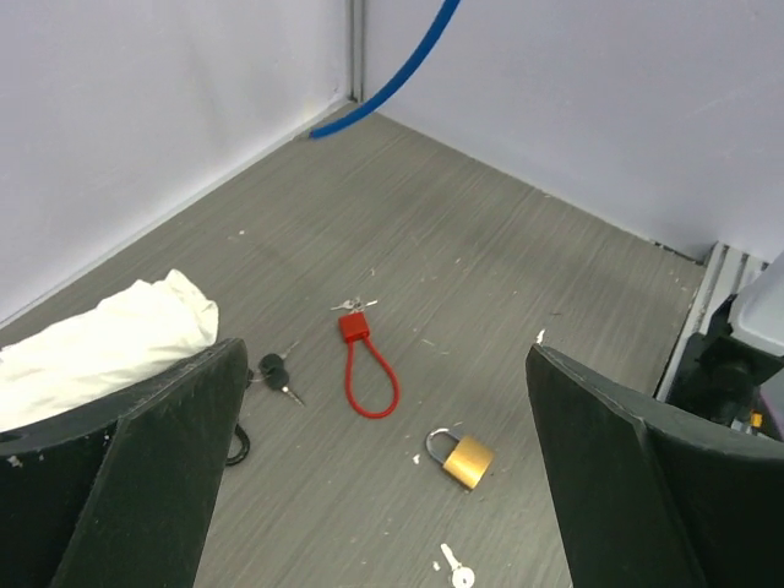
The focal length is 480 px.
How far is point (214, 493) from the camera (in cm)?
12.4
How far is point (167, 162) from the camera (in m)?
0.71
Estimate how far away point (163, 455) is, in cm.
9.5
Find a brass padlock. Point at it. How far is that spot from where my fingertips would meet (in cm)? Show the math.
Where the fingertips would meet: at (384, 351), depth ≈ 14.9 cm
Brass padlock: at (469, 459), depth ≈ 51.2 cm
Forward = object depth - fingertip depth = 51.2 - 14.9 = 36.3 cm
Right of the fingertips ≈ 8.5 cm
Down from the fingertips ≈ 15.8 cm
Straight-line distance = sqrt(forward^2 + right^2 + down^2) = sqrt(36.3^2 + 8.5^2 + 15.8^2) = 40.5 cm
